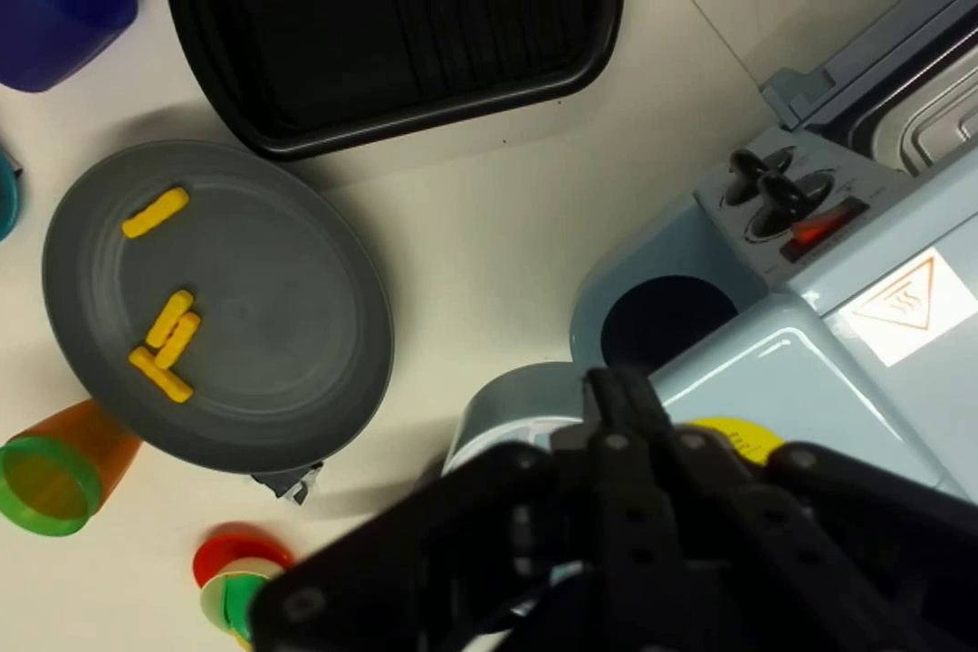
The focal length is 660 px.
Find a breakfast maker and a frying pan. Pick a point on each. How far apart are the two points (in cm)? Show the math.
Breakfast maker: pixel (822, 371), depth ~ 24.0 cm
Frying pan: pixel (247, 299), depth ~ 48.3 cm
Difference across the image ~ 29.8 cm
Depth difference = 48.3 - 24.0 = 24.3 cm
Straight-line distance = sqrt(difference across the image**2 + depth difference**2) = sqrt(29.8**2 + 24.3**2) = 38.5 cm
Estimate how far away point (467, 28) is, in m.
0.394
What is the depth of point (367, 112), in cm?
42.1
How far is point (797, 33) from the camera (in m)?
0.376
